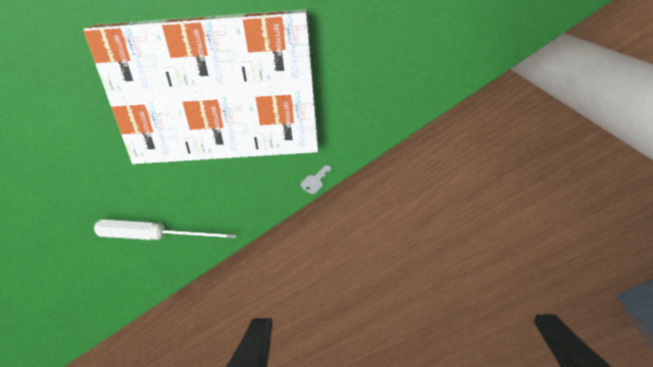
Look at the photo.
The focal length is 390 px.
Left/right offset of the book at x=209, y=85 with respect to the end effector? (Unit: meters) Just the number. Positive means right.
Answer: -0.122
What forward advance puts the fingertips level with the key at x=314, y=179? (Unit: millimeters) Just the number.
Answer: 247
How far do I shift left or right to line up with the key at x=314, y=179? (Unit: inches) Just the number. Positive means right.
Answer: -1.4
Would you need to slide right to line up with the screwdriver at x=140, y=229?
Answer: no
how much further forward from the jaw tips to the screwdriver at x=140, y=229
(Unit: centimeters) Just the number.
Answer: 23.6
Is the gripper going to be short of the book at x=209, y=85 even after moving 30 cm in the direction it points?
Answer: no
